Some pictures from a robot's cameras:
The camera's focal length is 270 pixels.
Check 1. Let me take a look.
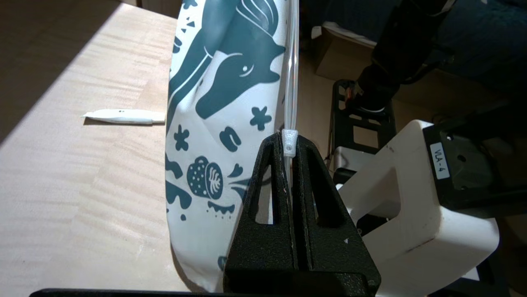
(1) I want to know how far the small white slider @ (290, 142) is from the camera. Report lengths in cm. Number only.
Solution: 11.4
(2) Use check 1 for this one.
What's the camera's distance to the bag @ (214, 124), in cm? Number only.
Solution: 14.5
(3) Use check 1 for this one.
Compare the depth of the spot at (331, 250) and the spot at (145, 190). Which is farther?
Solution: spot at (145, 190)
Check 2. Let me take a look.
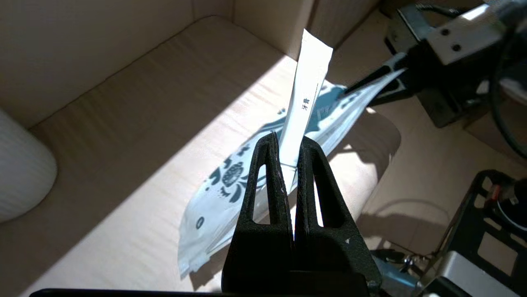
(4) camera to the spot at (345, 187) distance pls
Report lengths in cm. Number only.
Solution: 31.7
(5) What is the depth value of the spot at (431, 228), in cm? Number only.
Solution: 110.6
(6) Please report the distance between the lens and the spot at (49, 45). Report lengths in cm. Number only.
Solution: 26.8
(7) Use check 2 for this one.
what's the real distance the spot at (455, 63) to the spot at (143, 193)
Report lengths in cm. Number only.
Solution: 31.1
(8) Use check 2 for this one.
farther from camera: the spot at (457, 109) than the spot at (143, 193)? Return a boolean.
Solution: false
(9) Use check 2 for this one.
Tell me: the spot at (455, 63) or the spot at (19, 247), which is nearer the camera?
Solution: spot at (455, 63)
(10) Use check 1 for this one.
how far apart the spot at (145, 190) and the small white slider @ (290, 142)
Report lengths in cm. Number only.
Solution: 17.3
